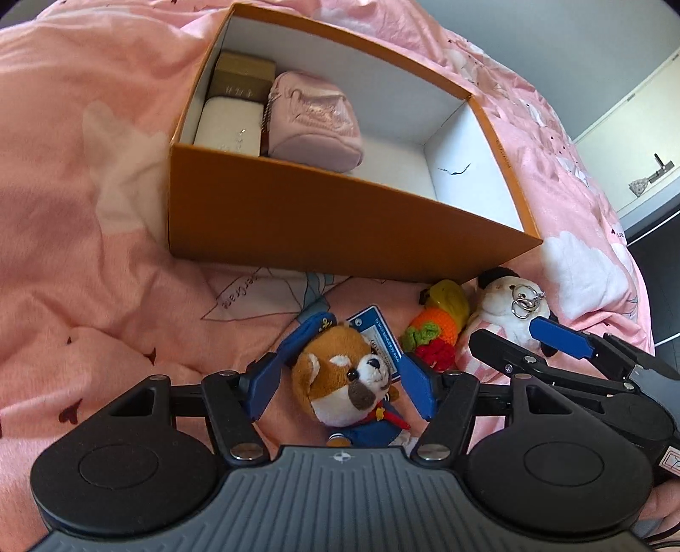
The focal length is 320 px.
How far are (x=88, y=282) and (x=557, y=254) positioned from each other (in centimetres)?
42.9

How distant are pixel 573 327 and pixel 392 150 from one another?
321 mm

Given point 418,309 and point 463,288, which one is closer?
point 418,309

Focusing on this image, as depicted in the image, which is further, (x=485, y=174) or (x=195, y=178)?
(x=485, y=174)

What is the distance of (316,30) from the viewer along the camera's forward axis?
0.782 ft

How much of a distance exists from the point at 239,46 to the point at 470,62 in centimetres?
71.3

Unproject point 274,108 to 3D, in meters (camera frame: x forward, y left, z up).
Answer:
(0.243, 0.058, 0.153)

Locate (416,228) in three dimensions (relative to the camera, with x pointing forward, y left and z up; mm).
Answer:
(210, -51, 38)

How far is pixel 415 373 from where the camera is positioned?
0.119 metres

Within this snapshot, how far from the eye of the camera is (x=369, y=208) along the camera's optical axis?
18.4cm

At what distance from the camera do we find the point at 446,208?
0.627 feet

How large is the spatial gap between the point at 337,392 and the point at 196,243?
0.133m

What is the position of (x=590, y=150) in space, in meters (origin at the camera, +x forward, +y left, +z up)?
(1.785, -1.995, 1.065)

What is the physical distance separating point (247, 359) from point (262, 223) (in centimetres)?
9.5

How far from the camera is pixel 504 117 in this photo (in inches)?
23.33

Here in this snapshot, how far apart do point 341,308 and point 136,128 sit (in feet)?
0.776

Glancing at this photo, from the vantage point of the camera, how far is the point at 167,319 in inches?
6.99

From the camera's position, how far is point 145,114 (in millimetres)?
210

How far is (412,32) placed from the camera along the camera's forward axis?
50.3 centimetres

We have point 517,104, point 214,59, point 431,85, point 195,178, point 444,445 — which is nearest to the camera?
point 444,445

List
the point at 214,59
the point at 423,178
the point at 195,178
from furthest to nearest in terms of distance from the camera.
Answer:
the point at 423,178 > the point at 214,59 > the point at 195,178

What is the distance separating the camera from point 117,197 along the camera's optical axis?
0.169m
